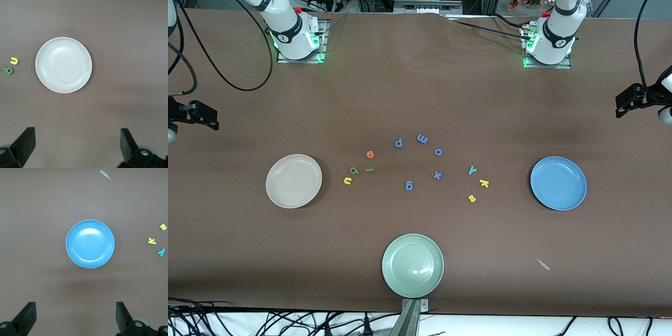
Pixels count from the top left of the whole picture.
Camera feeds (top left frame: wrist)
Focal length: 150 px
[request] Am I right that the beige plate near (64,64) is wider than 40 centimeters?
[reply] no
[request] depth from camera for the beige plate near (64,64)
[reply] about 53.1 centimeters
